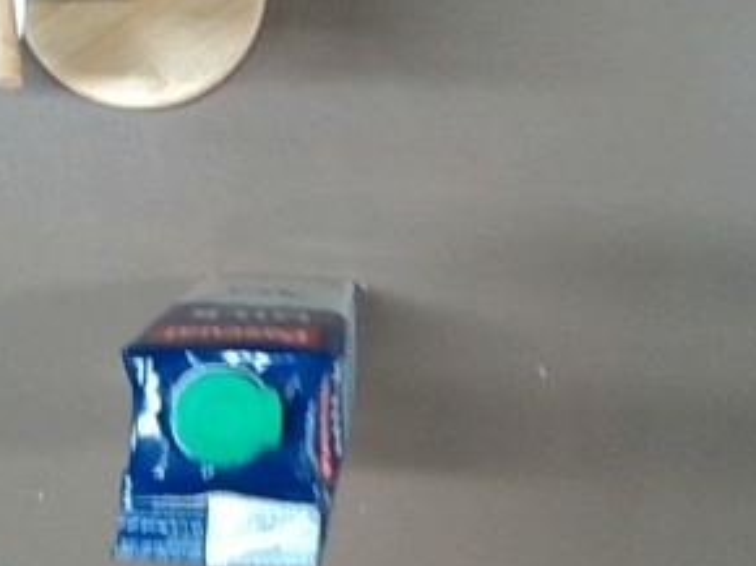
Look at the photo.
Q: From this photo, how wide is the green cap in cm? Just the number.
A: 3.5
